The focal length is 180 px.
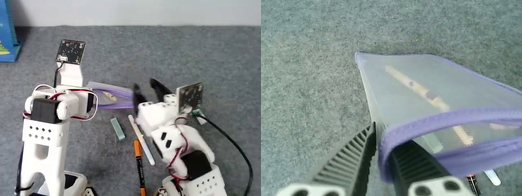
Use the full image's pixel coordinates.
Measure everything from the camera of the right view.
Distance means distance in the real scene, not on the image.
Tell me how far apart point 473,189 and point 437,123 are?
22.4cm

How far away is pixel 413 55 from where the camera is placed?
0.300 m

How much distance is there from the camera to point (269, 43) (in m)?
0.296

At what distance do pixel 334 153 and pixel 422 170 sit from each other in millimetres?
45

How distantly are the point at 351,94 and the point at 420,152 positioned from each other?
0.672 ft

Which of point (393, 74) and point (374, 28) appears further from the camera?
point (374, 28)

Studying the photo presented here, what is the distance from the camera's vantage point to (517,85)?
29.7 centimetres

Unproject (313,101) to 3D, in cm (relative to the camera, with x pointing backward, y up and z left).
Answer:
(-28.3, -0.5, 11.9)

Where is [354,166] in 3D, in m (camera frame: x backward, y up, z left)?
(-0.087, -0.032, 0.017)

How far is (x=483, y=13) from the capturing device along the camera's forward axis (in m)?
0.314

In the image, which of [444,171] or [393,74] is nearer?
[444,171]

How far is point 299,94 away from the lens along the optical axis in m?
0.284

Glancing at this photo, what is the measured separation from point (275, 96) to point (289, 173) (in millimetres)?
116

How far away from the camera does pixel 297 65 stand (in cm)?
29.0

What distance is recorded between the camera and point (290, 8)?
1.000ft

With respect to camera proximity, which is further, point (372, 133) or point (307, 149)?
point (307, 149)

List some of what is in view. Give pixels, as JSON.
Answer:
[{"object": "slim cream-coloured pen", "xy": [418, 87]}]

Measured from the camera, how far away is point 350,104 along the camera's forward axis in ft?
0.931
